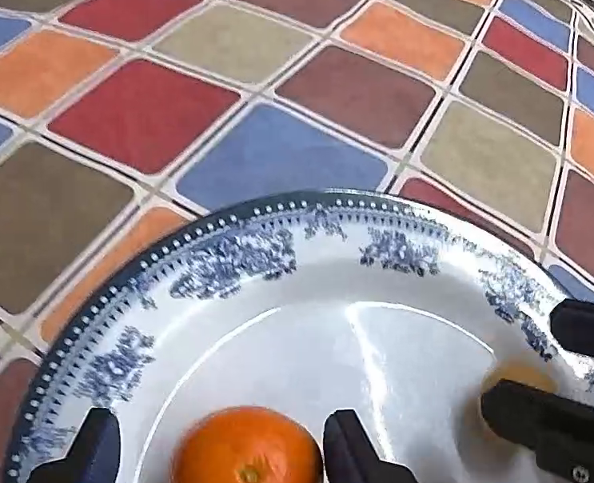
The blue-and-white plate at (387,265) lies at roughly 173mm from the camera.
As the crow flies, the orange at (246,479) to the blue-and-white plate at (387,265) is 95mm.
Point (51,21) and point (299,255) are 223mm apart.
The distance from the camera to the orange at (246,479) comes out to 101mm.
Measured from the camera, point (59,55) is 234mm away.
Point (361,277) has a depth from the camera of 170mm.
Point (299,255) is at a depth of 168mm.
